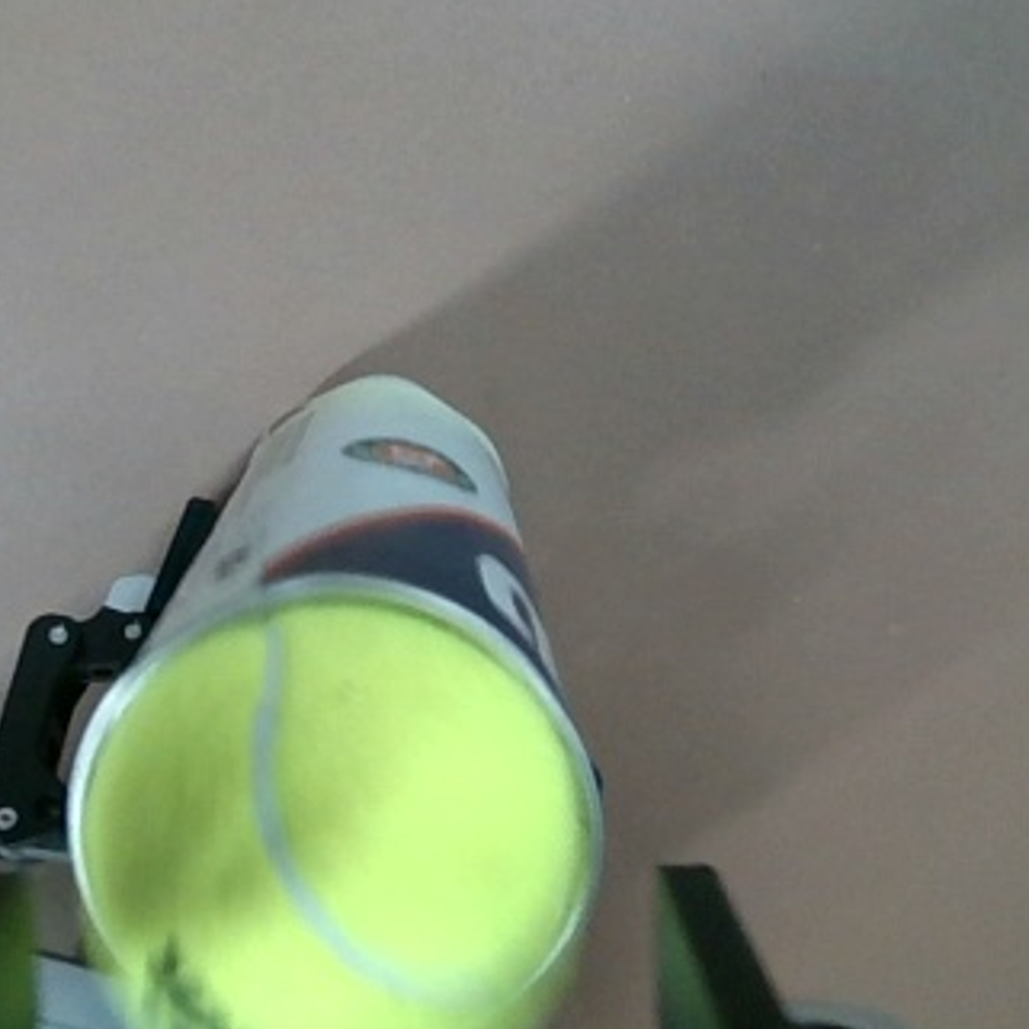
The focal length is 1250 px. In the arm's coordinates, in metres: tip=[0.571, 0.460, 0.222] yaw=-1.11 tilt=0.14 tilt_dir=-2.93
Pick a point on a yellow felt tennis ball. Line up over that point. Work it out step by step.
Yellow felt tennis ball: pixel (338, 809)
Where the gripper would land: (352, 858)
Error right in the picture ≈ -0.002 m
Error up in the picture ≈ 0.007 m
Picture right, in the arm's axes = (cos(yaw), sin(yaw)) = (cos(-1.11), sin(-1.11)) = (0.445, -0.896)
Picture up, in the arm's axes = (-sin(yaw), cos(yaw)) = (0.896, 0.445)
Move = error right × picture right + error up × picture up = -0.002 × (0.445, -0.896) + 0.007 × (0.896, 0.445) = (0.005, 0.005) m
Target = tip + move = (0.571, 0.460) + (0.005, 0.005) = (0.576, 0.465) m
Length of the move = √(0.005² + 0.005²) = 0.007 m
Lined up to begin with (within 0.02 m)? 0.007 < 0.02, so yes
